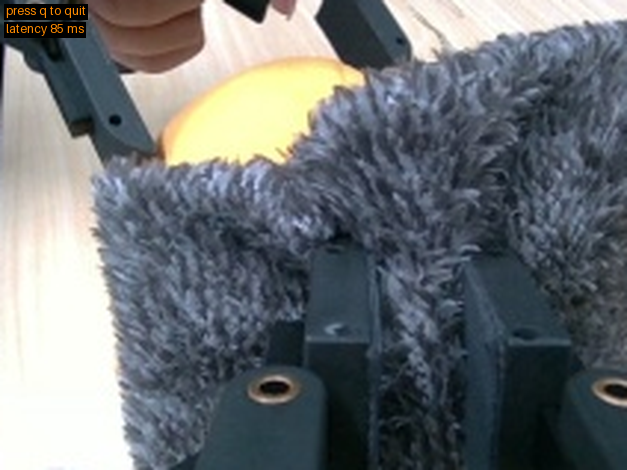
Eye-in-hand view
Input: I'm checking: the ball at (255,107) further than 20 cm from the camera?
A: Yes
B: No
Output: B
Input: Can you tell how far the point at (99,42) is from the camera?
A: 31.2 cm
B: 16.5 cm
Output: B
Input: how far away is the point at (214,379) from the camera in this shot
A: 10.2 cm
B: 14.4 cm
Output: A
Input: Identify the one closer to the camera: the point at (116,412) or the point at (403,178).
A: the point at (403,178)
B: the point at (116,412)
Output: A
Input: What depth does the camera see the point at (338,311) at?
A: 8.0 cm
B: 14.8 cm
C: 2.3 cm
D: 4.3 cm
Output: A
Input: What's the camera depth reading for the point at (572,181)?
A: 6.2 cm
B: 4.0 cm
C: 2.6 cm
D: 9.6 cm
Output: D
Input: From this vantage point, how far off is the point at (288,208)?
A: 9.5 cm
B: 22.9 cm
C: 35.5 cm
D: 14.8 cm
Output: A
